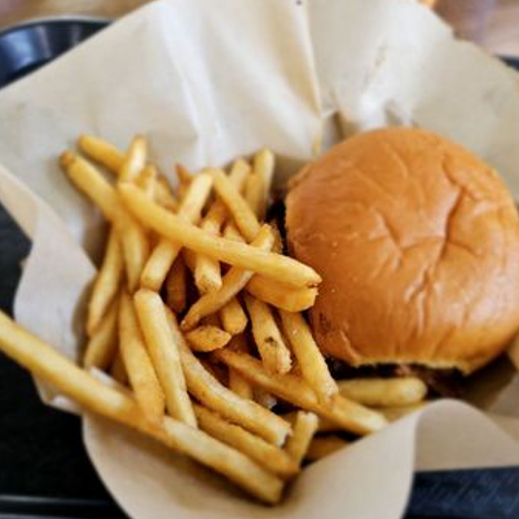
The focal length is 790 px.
> Do you know how wide the hamburger is?
9.4 cm.
> Between the golden french fry at <115, 402> and the hamburger at <410, 254>, how far is it?
12.9 cm.
